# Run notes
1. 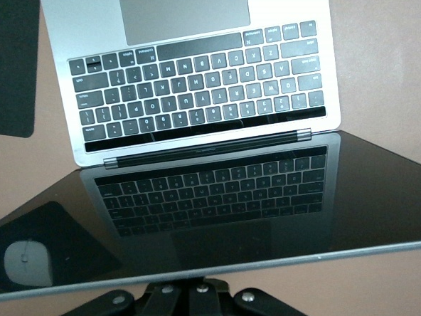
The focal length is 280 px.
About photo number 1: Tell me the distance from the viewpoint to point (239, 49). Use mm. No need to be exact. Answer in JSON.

{"estimate_mm": 298}

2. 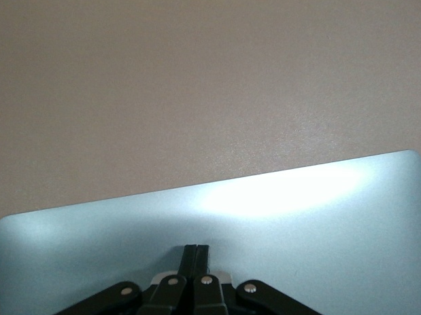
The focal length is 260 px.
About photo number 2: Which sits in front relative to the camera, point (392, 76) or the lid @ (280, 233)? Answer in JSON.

{"estimate": "lid @ (280, 233)"}

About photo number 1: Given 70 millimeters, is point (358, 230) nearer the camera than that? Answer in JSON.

{"estimate": false}

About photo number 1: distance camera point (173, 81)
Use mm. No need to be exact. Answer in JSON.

{"estimate_mm": 302}

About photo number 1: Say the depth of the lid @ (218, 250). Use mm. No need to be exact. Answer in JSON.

{"estimate_mm": 127}

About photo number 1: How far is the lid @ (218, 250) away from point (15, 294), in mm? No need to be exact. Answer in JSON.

{"estimate_mm": 91}

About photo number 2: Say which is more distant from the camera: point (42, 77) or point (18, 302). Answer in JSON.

{"estimate": "point (42, 77)"}

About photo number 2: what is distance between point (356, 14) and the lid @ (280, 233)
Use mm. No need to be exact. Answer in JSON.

{"estimate_mm": 191}

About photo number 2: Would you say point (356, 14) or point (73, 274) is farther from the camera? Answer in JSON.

{"estimate": "point (356, 14)"}

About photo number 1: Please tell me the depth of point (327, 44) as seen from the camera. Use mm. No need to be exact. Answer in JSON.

{"estimate_mm": 294}

